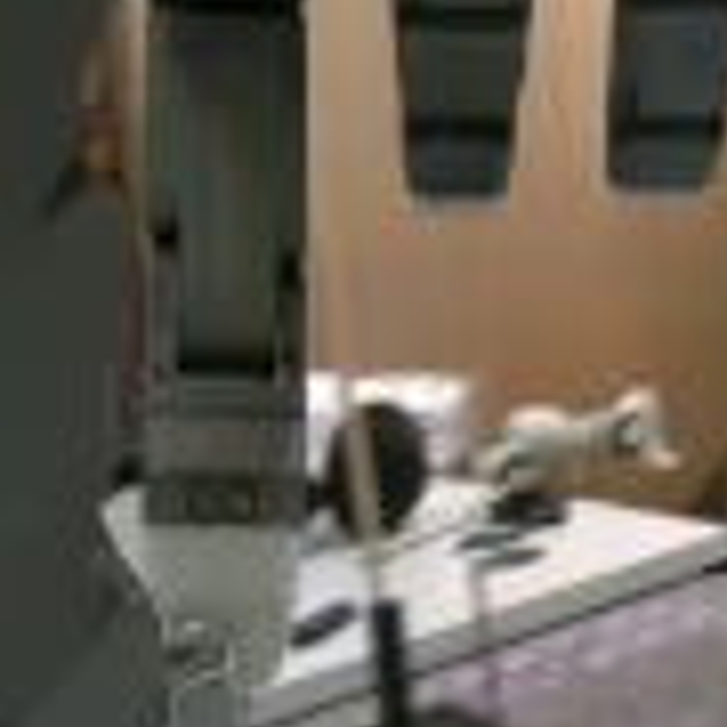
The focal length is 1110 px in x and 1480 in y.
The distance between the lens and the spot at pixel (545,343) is 2787 mm.
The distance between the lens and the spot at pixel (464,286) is 2703 mm.
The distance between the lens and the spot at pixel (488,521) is 999 mm.
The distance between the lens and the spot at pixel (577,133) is 2859 mm.
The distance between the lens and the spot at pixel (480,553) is 905 mm.
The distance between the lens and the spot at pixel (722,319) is 3019 mm.
